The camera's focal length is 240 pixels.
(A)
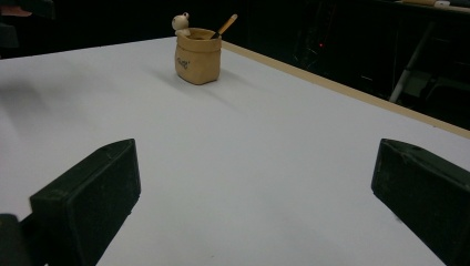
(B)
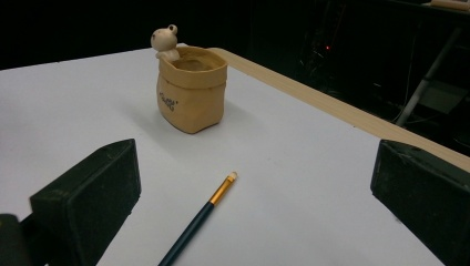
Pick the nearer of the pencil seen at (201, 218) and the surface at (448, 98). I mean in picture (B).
the pencil seen at (201, 218)

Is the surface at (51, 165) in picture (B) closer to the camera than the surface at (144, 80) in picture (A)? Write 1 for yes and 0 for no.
1

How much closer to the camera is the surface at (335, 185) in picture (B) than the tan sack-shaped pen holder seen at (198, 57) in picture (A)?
155 millimeters

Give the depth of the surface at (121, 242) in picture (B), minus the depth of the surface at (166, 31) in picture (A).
-950 millimeters

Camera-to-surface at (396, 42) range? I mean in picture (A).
about 1509 millimeters

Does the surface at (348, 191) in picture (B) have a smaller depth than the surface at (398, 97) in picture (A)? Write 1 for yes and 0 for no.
1

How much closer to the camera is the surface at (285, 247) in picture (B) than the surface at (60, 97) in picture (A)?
171 millimeters

